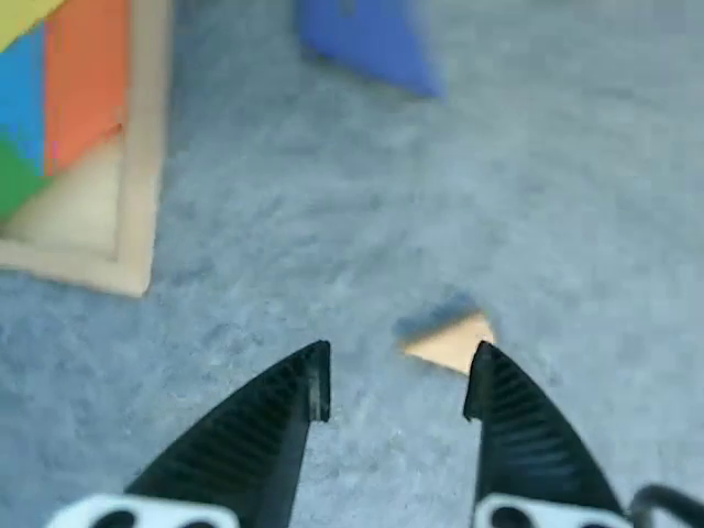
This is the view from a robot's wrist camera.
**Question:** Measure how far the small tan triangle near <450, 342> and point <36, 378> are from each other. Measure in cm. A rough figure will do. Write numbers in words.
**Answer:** seventeen centimetres

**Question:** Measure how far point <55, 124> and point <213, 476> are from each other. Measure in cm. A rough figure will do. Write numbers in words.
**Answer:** fourteen centimetres

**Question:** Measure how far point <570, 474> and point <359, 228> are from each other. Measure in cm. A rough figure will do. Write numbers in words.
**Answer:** twelve centimetres

